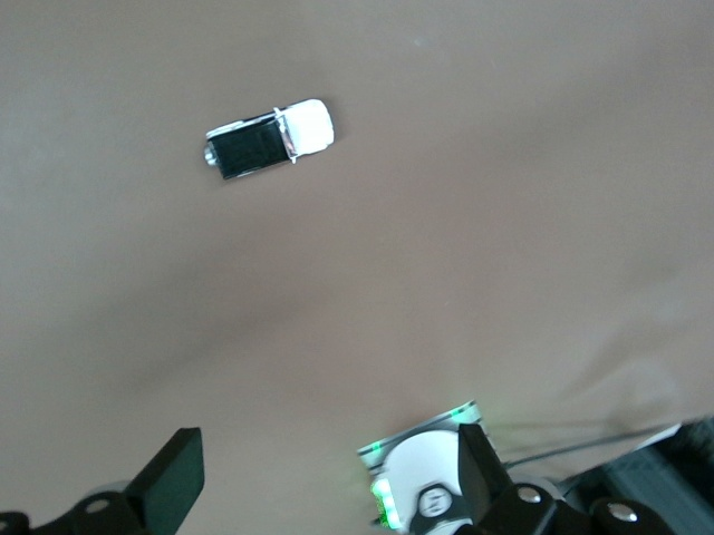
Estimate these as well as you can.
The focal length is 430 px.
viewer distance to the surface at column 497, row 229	54.8 cm
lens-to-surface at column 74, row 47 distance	40.9 cm
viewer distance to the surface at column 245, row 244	51.1 cm
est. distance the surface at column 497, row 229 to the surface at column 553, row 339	20.7 cm
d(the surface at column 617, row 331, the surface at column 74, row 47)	76.3 cm
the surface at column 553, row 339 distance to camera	63.2 cm
